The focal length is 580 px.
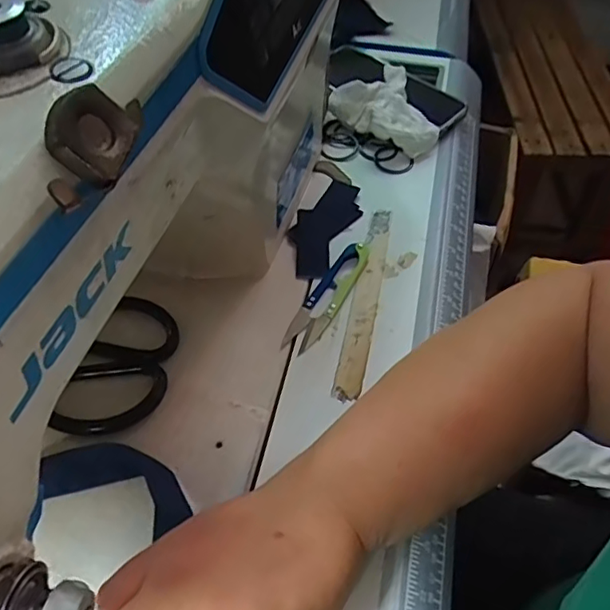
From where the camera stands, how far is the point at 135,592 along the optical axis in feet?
0.80

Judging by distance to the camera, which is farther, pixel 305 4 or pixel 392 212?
pixel 392 212

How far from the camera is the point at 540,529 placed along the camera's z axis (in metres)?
0.52

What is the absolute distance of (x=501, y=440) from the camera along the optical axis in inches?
11.92

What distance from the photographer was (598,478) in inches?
21.71

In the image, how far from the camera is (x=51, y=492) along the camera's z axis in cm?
32.5

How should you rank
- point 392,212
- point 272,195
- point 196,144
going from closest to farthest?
point 196,144 → point 272,195 → point 392,212

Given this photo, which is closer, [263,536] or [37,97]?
[37,97]

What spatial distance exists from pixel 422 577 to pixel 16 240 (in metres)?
0.26

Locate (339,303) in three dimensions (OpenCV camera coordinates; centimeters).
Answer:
(2.5, -0.1, 40.7)

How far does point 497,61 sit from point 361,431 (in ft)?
3.84

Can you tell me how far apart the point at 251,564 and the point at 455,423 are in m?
0.12

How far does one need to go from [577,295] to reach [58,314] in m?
0.29

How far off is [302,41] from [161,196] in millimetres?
166

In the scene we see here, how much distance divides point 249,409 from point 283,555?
0.12 metres

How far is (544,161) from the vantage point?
3.359 feet

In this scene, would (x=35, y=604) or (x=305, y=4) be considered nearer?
(x=35, y=604)

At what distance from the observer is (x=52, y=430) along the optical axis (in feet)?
1.13

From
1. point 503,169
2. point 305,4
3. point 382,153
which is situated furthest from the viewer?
point 503,169

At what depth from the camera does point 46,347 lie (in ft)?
0.59

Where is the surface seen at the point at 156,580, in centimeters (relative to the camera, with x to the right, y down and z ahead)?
(-6.2, 11.6, 24.2)

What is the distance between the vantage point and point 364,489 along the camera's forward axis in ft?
0.89

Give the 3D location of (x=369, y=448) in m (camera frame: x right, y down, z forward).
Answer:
(0.031, 0.070, 0.282)
